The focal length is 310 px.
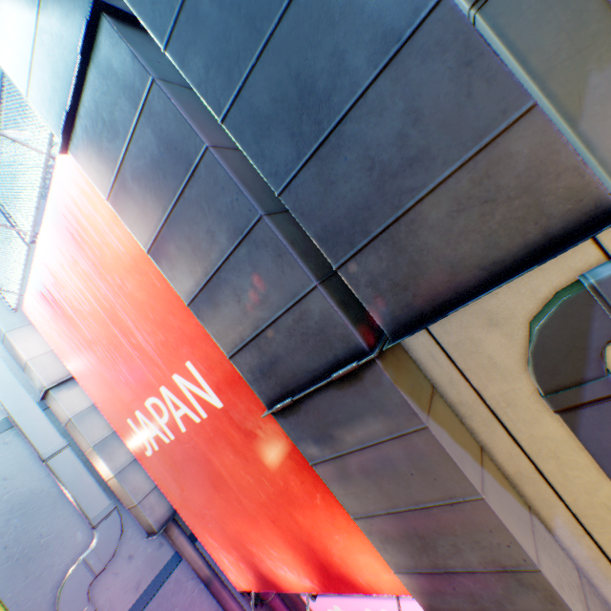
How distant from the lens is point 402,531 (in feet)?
6.82

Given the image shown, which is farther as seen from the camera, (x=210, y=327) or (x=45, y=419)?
(x=45, y=419)

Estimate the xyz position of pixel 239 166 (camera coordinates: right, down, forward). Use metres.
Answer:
(-0.40, -0.84, 1.85)

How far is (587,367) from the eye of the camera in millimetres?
1534

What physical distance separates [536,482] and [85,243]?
4245 mm

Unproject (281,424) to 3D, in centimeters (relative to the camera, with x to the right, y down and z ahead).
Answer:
(-18, 89, 228)

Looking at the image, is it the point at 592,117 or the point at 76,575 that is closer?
the point at 592,117

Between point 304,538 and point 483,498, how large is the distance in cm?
211

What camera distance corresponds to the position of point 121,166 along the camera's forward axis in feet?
6.93

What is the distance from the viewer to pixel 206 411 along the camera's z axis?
10.1 ft

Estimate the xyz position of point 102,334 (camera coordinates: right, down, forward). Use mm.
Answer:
(-2338, 336, 3521)

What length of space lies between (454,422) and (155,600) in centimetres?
496

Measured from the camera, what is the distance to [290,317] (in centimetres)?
189

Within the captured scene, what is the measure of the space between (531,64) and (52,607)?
252 inches

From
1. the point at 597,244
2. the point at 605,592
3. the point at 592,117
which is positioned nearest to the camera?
the point at 592,117

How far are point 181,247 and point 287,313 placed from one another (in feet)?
2.95

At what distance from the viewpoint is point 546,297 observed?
1.64 metres

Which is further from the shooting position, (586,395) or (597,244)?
(586,395)

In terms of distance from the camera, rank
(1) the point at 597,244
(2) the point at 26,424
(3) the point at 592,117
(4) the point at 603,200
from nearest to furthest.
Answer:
1. (4) the point at 603,200
2. (3) the point at 592,117
3. (1) the point at 597,244
4. (2) the point at 26,424

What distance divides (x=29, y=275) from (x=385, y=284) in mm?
5770

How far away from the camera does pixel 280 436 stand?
2.69 metres

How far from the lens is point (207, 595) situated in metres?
4.55

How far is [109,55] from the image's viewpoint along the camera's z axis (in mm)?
1836
